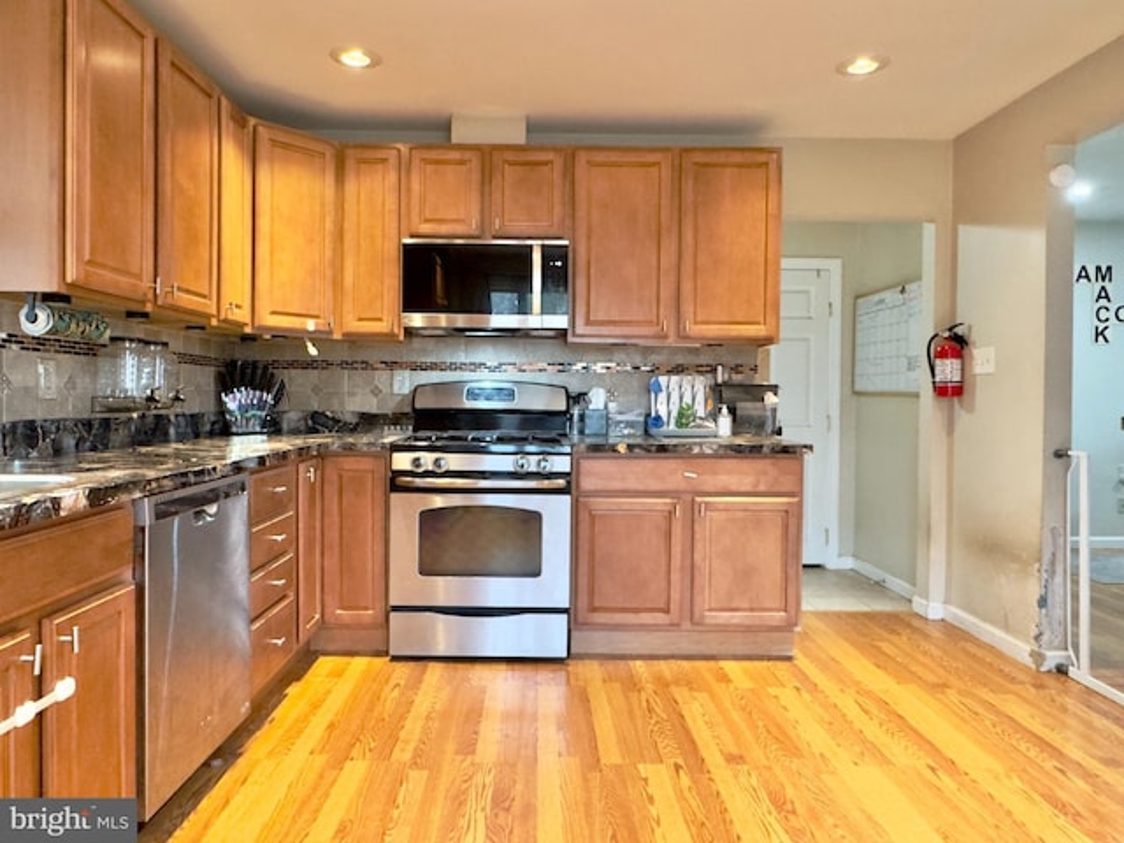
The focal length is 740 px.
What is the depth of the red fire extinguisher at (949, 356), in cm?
348.0
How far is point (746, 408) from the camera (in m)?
3.621
